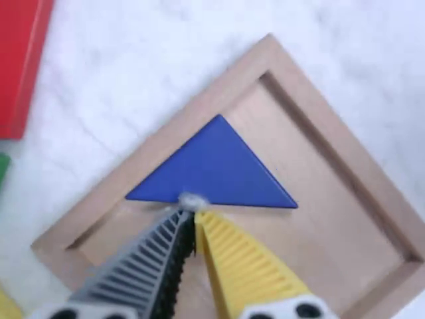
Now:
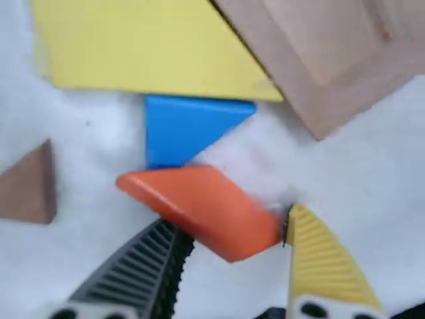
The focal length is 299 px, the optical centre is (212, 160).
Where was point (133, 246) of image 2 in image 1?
on the gripper
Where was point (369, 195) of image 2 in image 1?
out of view
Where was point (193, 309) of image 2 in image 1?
out of view
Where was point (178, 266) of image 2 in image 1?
on the gripper
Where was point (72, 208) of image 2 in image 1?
out of view
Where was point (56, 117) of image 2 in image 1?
out of view
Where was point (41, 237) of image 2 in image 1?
out of view
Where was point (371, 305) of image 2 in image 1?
on the gripper
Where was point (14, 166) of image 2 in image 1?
out of view
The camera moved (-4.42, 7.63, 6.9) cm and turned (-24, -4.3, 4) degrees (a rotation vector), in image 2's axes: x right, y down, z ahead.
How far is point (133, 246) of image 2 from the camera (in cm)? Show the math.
Match in image 1: it moves with the camera, so can't triangulate
Estimated depth ≈ 9.6 cm
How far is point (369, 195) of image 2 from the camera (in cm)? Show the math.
Match in image 1: out of view, so can't triangulate
Estimated depth ≈ 11.9 cm
